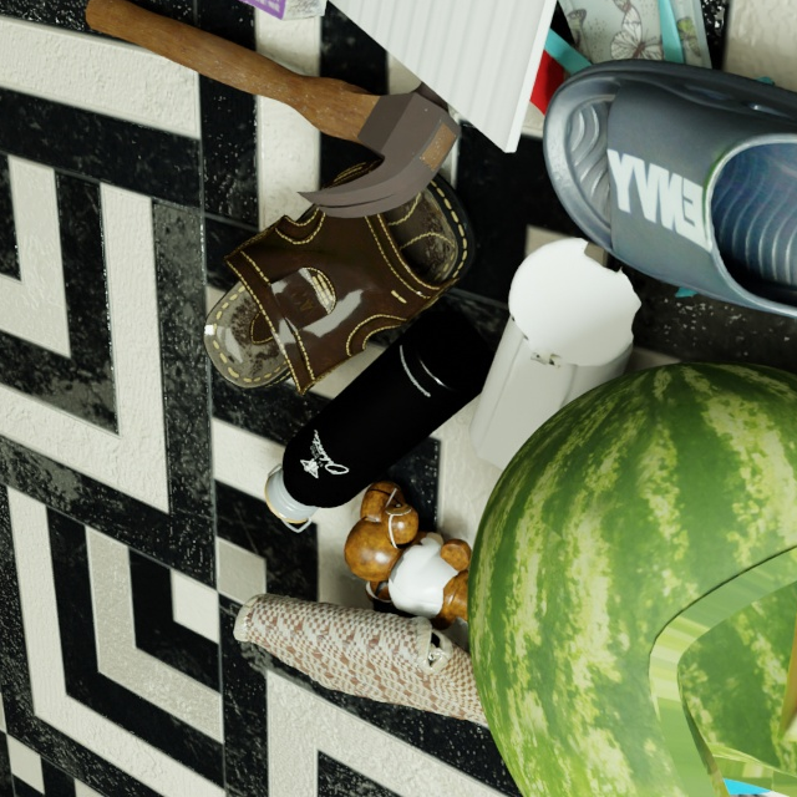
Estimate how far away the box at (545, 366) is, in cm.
65.6
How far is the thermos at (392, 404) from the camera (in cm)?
78.1
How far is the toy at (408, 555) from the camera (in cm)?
79.5
